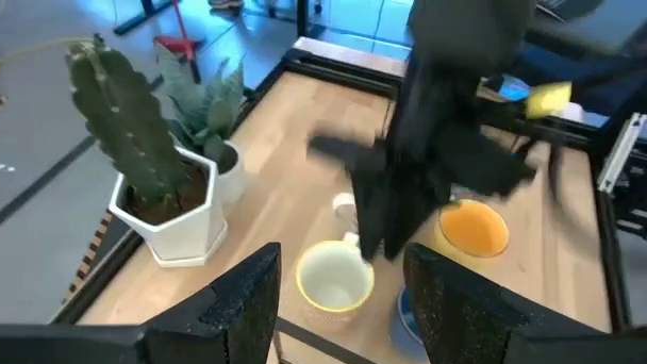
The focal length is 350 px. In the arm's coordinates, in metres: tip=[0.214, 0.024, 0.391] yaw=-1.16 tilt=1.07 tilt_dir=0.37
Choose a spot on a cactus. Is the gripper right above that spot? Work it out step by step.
Cactus: pixel (140, 138)
Spot straight below the gripper: below the picture
Error right in the picture ≈ -0.173 m
Error up in the picture ≈ 0.216 m
Picture right, in the arm's axes = (cos(yaw), sin(yaw)) = (cos(-1.16), sin(-1.16)) = (0.399, -0.917)
Picture up, in the arm's axes = (-sin(yaw), cos(yaw)) = (0.917, 0.399)
Move = error right * picture right + error up * picture up = -0.173 * (0.399, -0.917) + 0.216 * (0.917, 0.399) = (0.129, 0.245) m
Target = tip + move = (0.214, 0.024) + (0.129, 0.245) = (0.343, 0.269) m
Distance to move = sqrt(0.129^2 + 0.245^2) = 0.277 m
Lined up (within 0.02 m)? 0.277 >= 0.02, so no
